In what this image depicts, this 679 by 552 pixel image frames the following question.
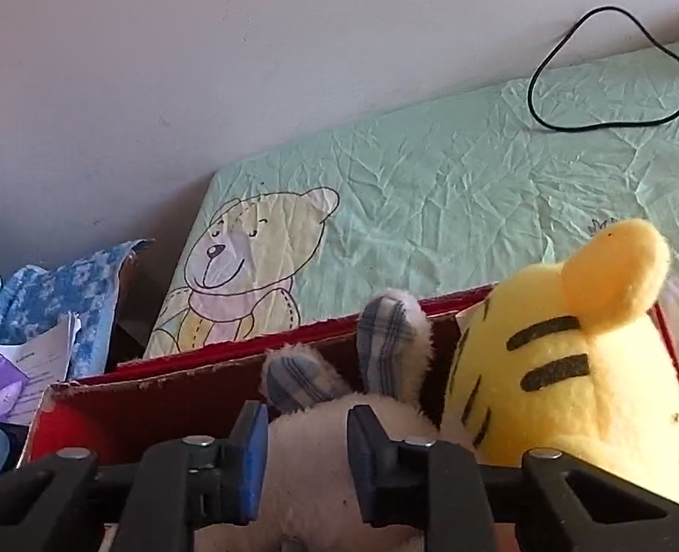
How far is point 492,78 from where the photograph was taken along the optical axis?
0.52m

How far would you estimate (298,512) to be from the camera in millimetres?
160

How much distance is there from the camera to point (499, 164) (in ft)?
1.46

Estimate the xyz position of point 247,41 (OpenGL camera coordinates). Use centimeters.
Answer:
(-8.7, 22.7, -51.7)

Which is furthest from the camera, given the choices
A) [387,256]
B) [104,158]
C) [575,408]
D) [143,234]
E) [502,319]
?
[143,234]

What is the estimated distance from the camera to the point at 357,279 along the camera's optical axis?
1.404ft

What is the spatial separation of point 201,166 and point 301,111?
14.1 cm

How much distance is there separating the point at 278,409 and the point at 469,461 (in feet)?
0.49

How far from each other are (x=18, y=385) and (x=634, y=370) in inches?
22.72

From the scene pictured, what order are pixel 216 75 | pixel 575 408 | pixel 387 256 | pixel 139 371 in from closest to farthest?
pixel 575 408
pixel 139 371
pixel 387 256
pixel 216 75

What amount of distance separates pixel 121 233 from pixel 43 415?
49.9cm

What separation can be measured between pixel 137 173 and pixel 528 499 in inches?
25.60

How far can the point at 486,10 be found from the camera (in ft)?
1.54

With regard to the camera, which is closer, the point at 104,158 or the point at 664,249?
the point at 664,249

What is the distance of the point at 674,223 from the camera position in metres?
0.34

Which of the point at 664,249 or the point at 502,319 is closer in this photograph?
the point at 664,249

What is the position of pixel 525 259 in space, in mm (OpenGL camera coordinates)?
(127, 11, -375)

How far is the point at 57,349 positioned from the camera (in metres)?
0.54

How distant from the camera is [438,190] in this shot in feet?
1.50

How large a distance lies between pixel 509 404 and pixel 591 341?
0.083ft

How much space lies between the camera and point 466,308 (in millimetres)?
209

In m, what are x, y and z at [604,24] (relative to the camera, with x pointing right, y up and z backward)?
(0.250, 0.233, -0.458)

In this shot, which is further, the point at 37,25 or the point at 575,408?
the point at 37,25
